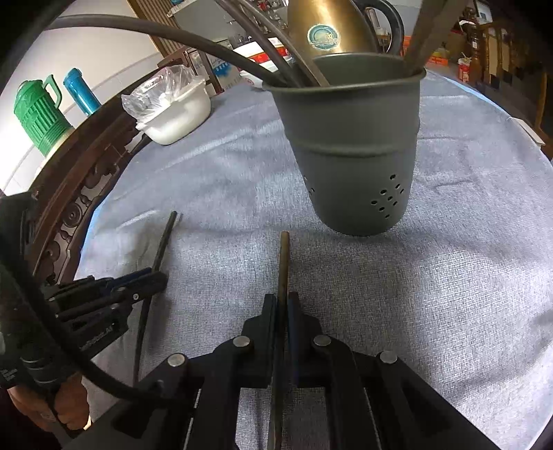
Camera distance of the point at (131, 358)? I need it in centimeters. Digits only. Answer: 14.3
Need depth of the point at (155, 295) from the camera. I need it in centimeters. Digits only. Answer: 17.0
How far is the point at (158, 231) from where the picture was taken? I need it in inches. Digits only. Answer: 8.6
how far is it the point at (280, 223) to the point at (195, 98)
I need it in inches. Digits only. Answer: 14.2
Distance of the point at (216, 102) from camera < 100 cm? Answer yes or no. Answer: Yes
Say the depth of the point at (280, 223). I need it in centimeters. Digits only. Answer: 16.4
